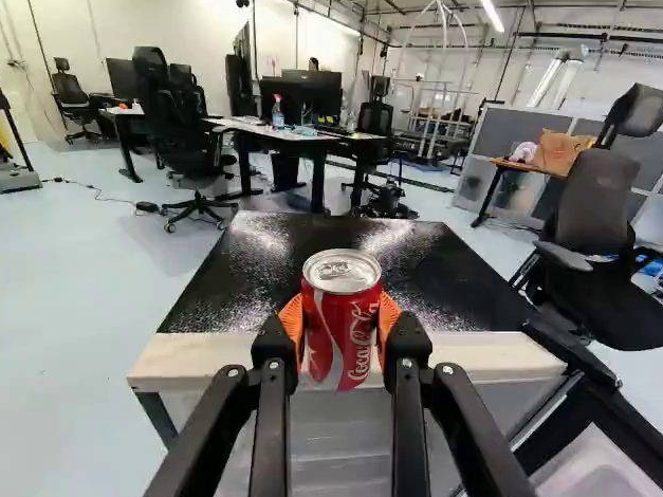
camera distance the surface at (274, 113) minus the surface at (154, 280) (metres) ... 0.5
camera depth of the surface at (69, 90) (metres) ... 4.3
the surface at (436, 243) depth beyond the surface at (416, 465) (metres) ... 0.4
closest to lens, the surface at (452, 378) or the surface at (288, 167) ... surface at (452, 378)
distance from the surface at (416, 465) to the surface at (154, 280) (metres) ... 1.8
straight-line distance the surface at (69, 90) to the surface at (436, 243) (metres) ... 6.5
